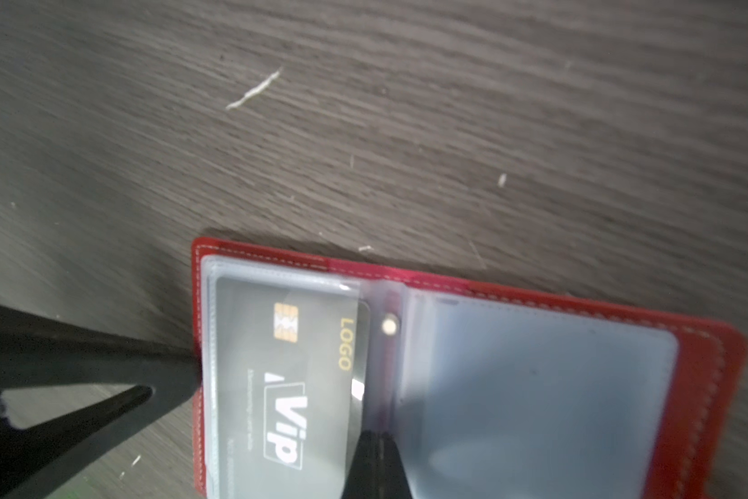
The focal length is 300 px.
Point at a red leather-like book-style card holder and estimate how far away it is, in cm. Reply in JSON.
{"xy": [551, 405], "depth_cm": 7.8}
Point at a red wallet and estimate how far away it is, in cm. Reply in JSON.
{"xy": [711, 345], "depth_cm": 6.8}
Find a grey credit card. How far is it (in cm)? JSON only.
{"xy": [292, 336], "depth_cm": 9.6}
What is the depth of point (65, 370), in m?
0.087
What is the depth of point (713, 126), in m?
0.063
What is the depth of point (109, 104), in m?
0.119
